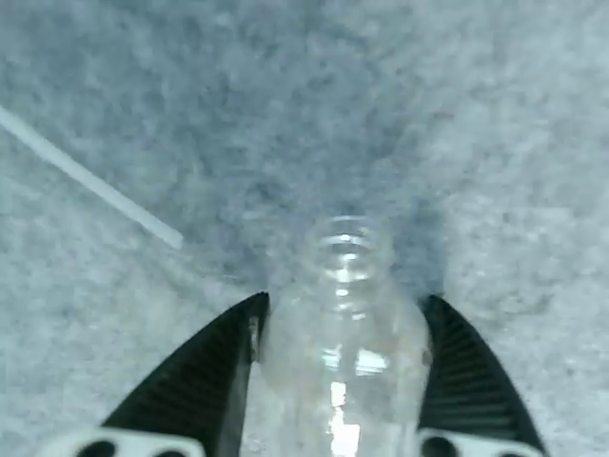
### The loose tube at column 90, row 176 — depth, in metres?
0.114m

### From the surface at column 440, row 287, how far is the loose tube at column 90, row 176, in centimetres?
9.8cm

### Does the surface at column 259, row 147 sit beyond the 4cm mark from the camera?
Yep

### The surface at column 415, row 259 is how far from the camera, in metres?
0.114m

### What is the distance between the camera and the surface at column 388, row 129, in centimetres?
9.8cm

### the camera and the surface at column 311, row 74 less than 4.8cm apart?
Nope

